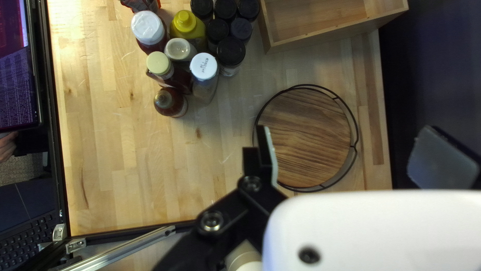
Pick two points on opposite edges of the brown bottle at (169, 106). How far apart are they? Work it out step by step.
Actual size: about 5.1 cm
Opposite edges: (166, 116), (175, 89)
Size in the image = sqrt((175 - 166)^2 + (116 - 89)^2) = 28 px
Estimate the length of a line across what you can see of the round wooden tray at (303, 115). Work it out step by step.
Actual size: about 24.4 cm
Opposite edges: (293, 89), (329, 186)
Size in the image = sqrt((329 - 293)^2 + (186 - 89)^2) = 103 px
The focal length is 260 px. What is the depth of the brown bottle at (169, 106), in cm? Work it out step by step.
Distance from the camera = focal length * actual size / size in the image = 260 * 5.1 / 28 = 47.4 cm
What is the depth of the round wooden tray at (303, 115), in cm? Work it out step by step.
Distance from the camera = focal length * actual size / size in the image = 260 * 24.4 / 103 = 61.6 cm
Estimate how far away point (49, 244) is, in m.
0.587
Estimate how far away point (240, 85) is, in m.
0.622
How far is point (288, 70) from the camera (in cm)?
63.1
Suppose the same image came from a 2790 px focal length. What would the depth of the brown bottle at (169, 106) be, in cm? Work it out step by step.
Distance from the camera = focal length * actual size / size in the image = 2790 * 5.1 / 28 = 508.2 cm
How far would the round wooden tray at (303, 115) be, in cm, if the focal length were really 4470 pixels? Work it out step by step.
Distance from the camera = focal length * actual size / size in the image = 4470 * 24.4 / 103 = 1058.9 cm
